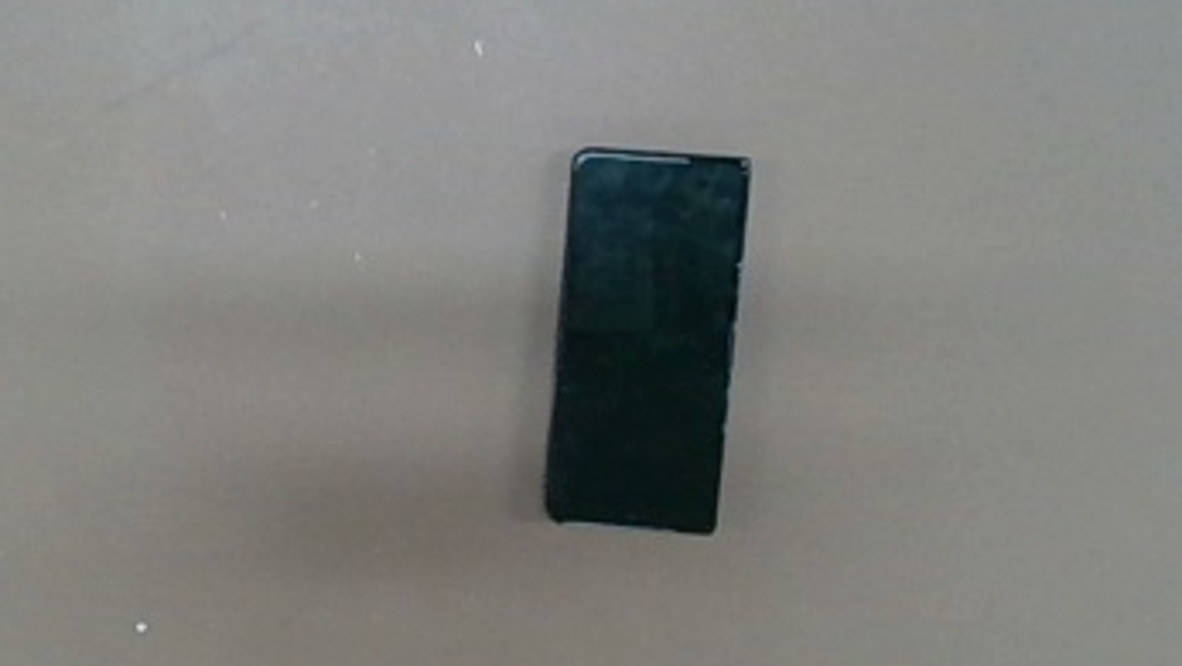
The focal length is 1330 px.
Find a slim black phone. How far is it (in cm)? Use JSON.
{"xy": [654, 220], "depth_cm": 53.9}
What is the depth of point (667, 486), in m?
0.556
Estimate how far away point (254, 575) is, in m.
0.568
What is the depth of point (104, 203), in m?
0.543
